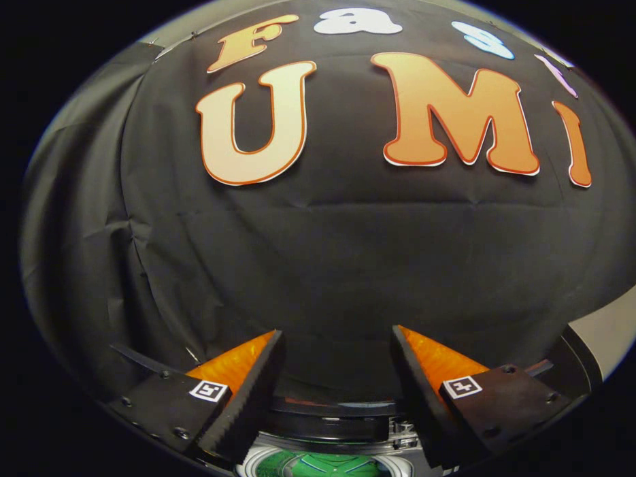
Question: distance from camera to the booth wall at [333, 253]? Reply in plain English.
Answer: 44.5 centimetres.

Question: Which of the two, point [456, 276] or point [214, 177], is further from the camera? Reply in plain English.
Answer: It would be point [214, 177].

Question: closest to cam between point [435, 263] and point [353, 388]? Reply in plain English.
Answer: Point [435, 263] is closest.

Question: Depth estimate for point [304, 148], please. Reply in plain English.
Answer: About 39.2 centimetres.

